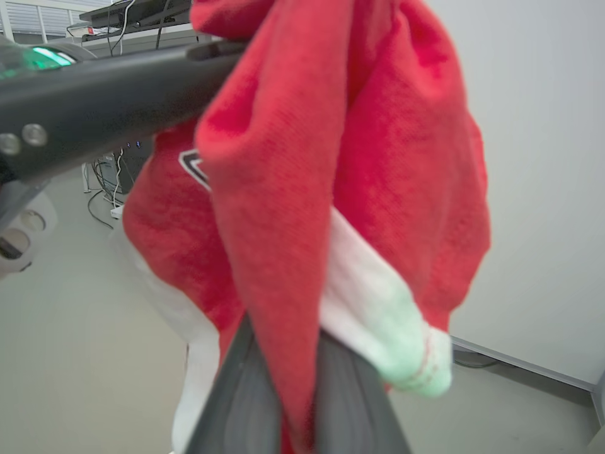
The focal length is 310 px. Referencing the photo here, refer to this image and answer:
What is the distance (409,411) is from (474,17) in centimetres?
73.8

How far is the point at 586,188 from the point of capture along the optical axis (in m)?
0.49

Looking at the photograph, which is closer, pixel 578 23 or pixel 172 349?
pixel 578 23

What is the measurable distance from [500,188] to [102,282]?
116.7 cm

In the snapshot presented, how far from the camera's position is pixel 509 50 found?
0.48 m

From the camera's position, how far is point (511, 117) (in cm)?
51.3

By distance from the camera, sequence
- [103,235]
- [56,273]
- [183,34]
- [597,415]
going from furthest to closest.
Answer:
[103,235] > [56,273] > [183,34] > [597,415]

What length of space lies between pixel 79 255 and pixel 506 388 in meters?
1.45

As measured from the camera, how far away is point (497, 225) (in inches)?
22.91

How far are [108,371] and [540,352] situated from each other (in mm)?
955

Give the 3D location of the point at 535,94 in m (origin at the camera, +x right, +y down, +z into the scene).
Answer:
(0.375, -0.214, 0.486)

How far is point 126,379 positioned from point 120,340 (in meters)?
0.14

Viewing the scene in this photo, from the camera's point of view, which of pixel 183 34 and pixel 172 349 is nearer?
pixel 172 349

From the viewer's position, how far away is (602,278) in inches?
20.64

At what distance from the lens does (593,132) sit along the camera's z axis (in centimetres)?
46.3

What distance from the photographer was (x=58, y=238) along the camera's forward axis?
1311 mm

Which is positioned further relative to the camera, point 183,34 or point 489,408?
point 183,34

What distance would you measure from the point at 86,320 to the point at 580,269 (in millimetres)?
1176

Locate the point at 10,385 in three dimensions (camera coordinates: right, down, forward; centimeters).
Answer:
(-66.2, 35.9, 66.2)

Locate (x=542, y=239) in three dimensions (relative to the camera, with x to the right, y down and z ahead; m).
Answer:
(0.436, 0.023, 0.554)

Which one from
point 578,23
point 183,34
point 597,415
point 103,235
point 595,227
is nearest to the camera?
point 578,23

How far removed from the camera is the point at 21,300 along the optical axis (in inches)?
36.81

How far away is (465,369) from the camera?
73.0 centimetres
